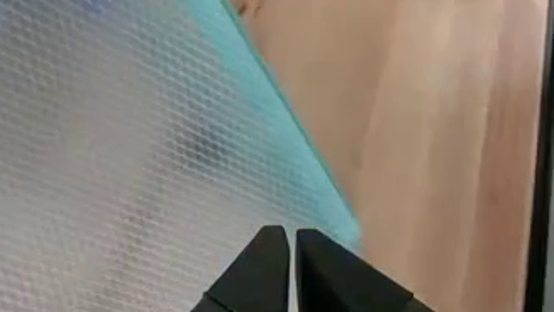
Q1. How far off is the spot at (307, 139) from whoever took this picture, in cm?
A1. Approx. 26.8 centimetres

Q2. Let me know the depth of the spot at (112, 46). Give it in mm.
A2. Approx. 221 millimetres

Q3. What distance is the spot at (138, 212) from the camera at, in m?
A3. Approx. 0.212 metres

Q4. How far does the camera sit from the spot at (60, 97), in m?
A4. Approx. 0.204 metres

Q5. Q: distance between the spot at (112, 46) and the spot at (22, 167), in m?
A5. Approx. 0.062 metres

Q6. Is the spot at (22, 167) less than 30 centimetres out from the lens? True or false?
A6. True

